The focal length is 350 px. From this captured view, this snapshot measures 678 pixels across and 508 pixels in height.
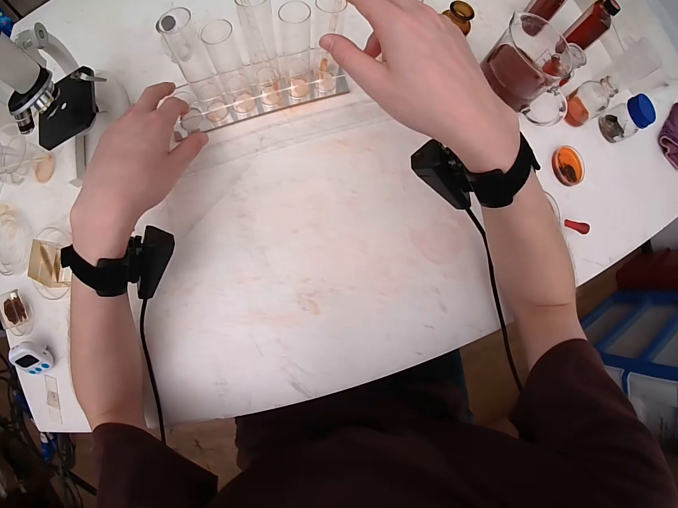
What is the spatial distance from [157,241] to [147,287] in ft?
0.168

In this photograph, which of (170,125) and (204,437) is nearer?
(170,125)

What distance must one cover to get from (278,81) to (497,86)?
0.274 metres

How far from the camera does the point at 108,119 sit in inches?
14.72

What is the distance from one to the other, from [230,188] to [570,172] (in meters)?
0.466

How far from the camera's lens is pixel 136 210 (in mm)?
258

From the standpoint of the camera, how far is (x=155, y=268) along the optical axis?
30.9cm

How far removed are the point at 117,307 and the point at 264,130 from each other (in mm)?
266

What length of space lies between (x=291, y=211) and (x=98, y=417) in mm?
325

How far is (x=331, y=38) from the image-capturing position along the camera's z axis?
0.795 ft

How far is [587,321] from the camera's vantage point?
1206mm

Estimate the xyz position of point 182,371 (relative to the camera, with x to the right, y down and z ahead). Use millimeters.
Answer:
(-187, 147, 380)

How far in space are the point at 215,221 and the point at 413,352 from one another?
277 millimetres

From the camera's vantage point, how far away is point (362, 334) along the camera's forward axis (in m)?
0.398

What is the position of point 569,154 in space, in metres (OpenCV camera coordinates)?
(0.342, -0.137, 0.423)

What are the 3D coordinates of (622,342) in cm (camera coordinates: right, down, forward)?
(95.2, 33.8, 88.0)

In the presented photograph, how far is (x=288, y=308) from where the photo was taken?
1.288 ft

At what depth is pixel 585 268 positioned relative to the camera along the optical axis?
42.6 centimetres

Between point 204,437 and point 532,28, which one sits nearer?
point 532,28

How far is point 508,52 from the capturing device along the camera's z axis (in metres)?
0.344

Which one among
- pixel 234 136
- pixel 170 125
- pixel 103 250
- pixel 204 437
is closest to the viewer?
pixel 103 250

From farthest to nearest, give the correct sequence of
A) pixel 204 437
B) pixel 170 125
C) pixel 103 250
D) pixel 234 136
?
1. pixel 204 437
2. pixel 234 136
3. pixel 170 125
4. pixel 103 250
